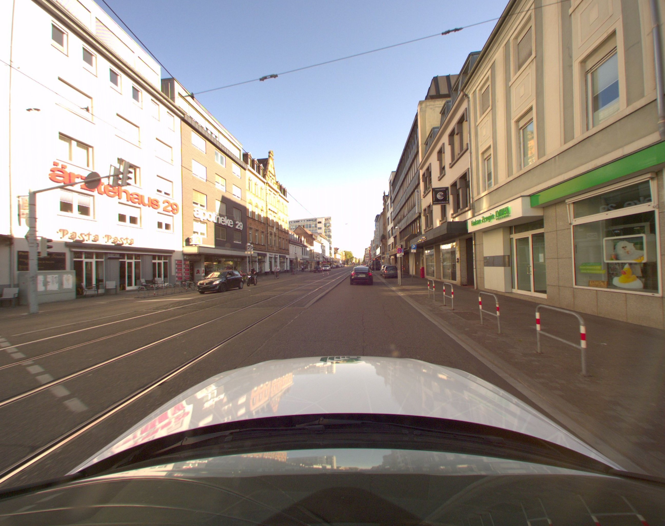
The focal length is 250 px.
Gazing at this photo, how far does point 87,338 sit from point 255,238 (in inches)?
1379

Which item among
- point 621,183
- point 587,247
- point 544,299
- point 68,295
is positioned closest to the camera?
point 621,183

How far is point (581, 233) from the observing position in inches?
290

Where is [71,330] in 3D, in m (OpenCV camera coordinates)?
(-7.01, 1.81, 6.57)

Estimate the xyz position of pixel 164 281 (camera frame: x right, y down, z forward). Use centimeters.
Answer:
(-1524, 174, 2198)

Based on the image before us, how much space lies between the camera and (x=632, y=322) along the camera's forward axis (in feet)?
18.8

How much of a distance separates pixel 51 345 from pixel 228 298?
23.6 feet

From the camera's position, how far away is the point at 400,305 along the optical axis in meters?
9.64

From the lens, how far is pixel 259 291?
15858 mm

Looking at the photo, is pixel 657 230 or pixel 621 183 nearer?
pixel 657 230

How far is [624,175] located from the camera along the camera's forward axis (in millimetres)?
5456

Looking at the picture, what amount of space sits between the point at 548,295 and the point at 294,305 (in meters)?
8.86

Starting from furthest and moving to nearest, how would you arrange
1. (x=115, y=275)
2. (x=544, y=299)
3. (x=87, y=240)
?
(x=115, y=275)
(x=87, y=240)
(x=544, y=299)

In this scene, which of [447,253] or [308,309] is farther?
[447,253]

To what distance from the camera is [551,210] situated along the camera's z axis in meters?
8.11

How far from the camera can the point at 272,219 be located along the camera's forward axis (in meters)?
46.7

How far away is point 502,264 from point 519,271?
0.72m

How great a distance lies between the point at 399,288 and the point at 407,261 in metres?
19.3

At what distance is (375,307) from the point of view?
30.1 ft

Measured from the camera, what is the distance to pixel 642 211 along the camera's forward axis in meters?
5.45

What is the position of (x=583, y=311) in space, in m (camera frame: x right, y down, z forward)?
(6.92, 1.39, 7.00)

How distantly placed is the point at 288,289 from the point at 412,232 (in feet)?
65.5

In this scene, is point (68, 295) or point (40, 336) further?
point (68, 295)
